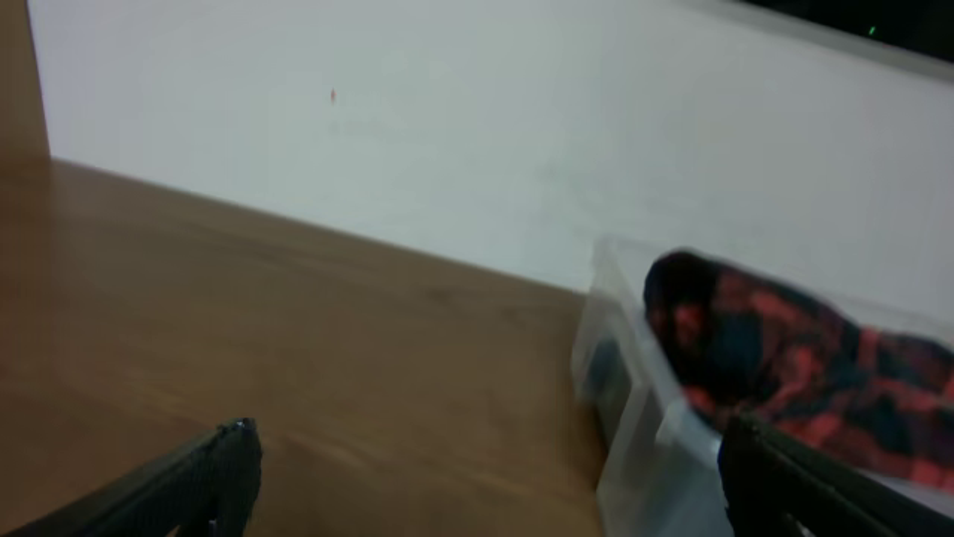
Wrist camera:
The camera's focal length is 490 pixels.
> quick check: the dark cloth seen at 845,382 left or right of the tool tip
Right.
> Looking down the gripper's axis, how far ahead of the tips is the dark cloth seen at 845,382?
0.135 m.
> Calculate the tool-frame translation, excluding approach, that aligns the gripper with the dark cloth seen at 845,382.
0.197 m to the right; 0.096 m down.
